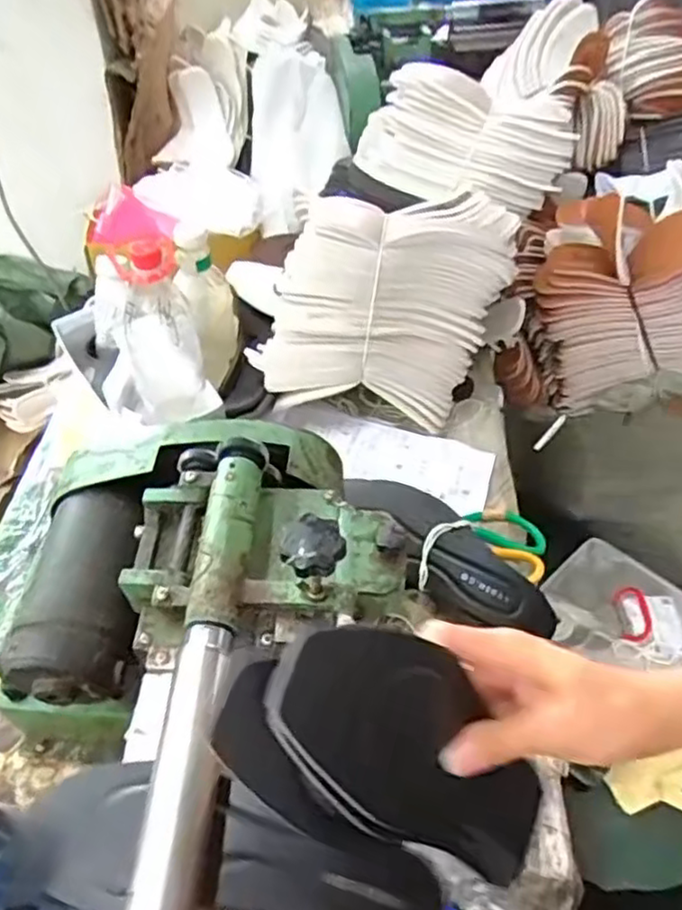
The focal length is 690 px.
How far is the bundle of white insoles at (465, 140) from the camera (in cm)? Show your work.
Edge pixels: (369, 116), (571, 166)
Real span ≈ 27.9 cm
Span in pixels = √((571 − 369)² + (166 − 116)²) = 208 px
Depth = focal length × real span / span in pixels = 690 × 27.9 / 208 = 92.6 cm
